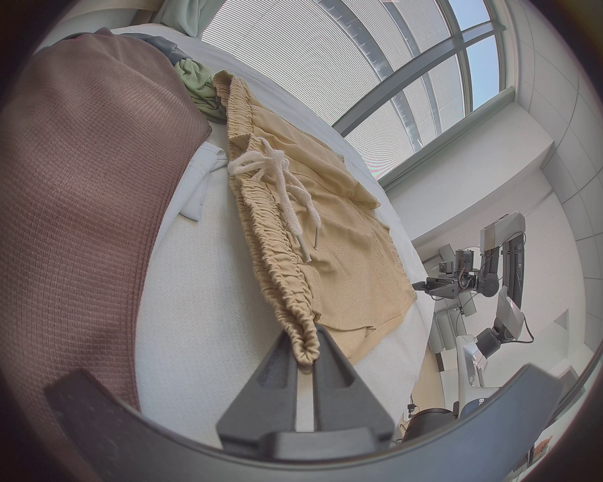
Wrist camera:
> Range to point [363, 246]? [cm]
Depth: 25.1 centimeters.
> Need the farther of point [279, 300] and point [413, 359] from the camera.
Probably point [413, 359].
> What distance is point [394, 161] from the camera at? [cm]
I'd say 168.0 centimeters.
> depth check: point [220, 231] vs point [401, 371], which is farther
Point [401, 371] is further.
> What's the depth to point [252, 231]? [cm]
Estimated at 9.9 centimeters.
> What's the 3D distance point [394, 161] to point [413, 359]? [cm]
Straight line: 209.1 centimeters.
